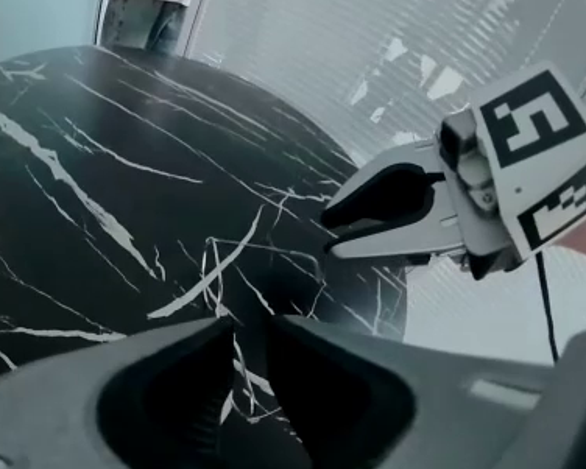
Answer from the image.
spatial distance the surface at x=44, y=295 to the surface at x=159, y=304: 3.4 in.
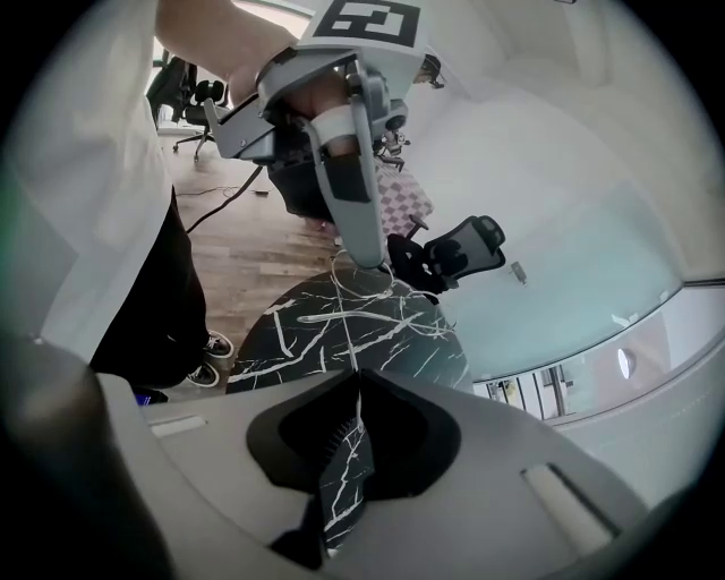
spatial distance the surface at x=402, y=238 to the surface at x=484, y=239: 26.9 in.
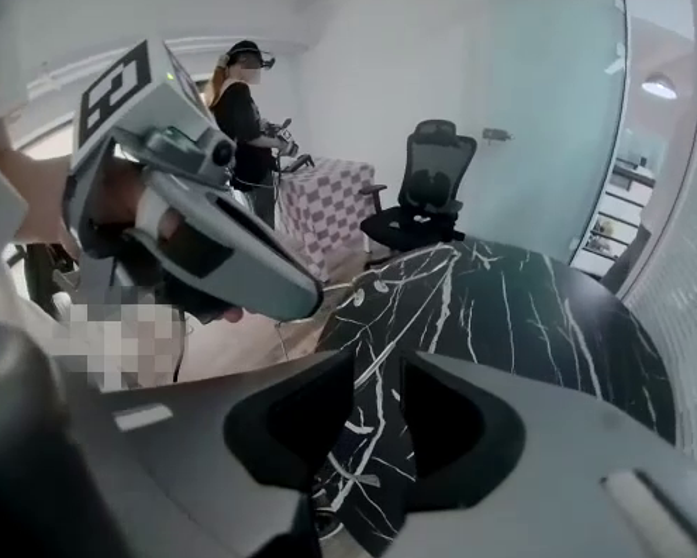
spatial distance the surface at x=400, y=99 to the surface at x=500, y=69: 32.8 in.
